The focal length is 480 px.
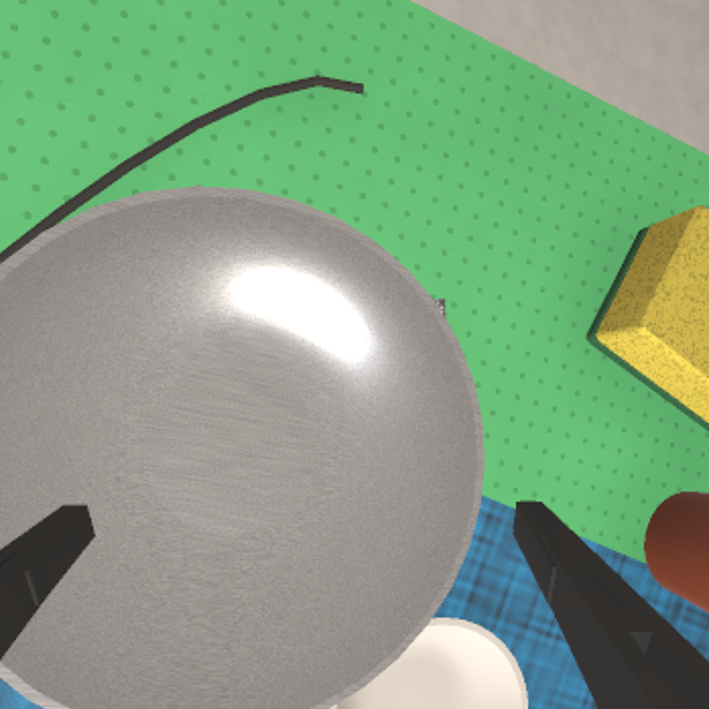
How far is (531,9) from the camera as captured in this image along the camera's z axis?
1.247 m

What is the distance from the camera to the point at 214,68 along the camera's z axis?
0.214m

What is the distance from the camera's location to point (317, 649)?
0.166 metres

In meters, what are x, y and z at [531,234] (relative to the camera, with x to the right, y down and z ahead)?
(0.088, -0.057, 0.248)

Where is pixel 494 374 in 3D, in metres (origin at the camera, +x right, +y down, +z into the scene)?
(0.068, 0.012, 0.235)

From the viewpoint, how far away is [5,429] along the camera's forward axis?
15.3cm

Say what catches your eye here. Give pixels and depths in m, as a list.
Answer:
- bowl [204, 460]: 0.189 m

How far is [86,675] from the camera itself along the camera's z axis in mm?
139

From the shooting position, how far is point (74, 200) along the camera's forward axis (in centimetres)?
18.8

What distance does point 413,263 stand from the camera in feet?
0.753

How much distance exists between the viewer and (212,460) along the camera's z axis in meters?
0.190
